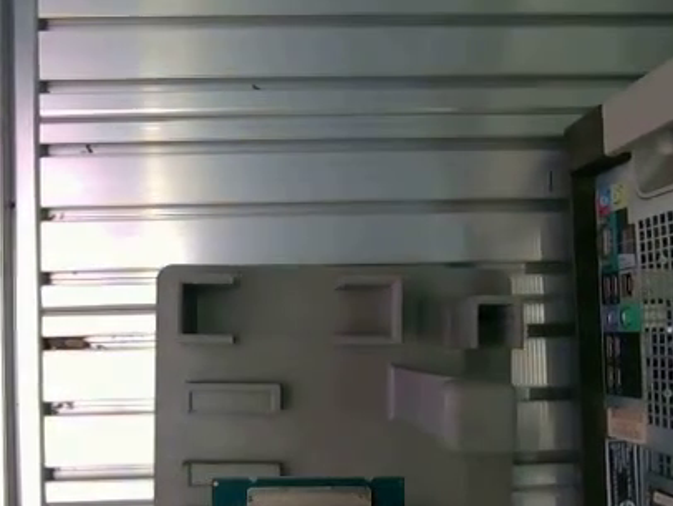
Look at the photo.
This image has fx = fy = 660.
(1) In this picture, how far from the camera is the spot at pixel <645, 357>? In mm, please. Roughly is fine. Don't use digits.
Solution: Three hundred sixty-seven millimetres
(2) Can you see the grey plastic tray? Yes or no?
Solution: Yes
